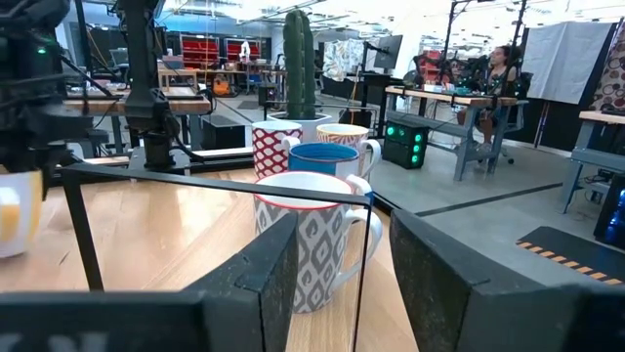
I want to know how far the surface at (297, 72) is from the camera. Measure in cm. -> 63.8 cm
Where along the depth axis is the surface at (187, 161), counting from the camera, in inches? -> 28.4 in
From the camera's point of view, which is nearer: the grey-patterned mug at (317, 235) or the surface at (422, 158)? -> the grey-patterned mug at (317, 235)
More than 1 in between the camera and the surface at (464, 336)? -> yes
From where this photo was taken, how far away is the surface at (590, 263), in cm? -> 188.2 cm
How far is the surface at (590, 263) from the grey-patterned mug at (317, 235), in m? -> 2.395 m
